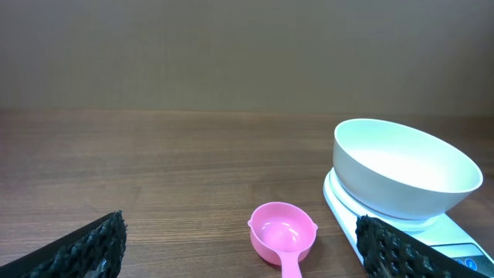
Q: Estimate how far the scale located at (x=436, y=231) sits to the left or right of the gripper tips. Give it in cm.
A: 23.4 centimeters to the right.
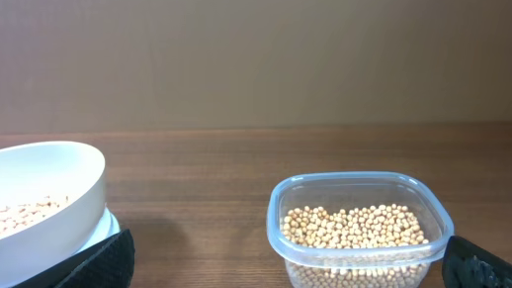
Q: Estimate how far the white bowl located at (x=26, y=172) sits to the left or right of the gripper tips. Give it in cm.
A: 29.1 centimeters to the left.
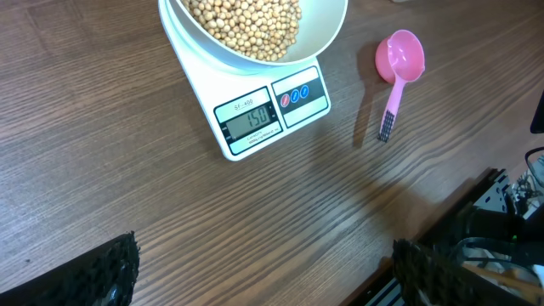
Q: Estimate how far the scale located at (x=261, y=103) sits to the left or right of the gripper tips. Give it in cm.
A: 1.3 centimeters to the left.
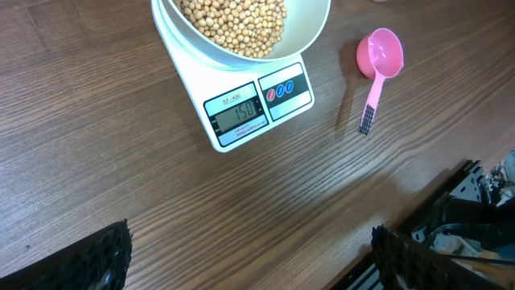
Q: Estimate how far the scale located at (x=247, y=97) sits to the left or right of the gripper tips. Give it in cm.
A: 1.3 centimeters to the left.
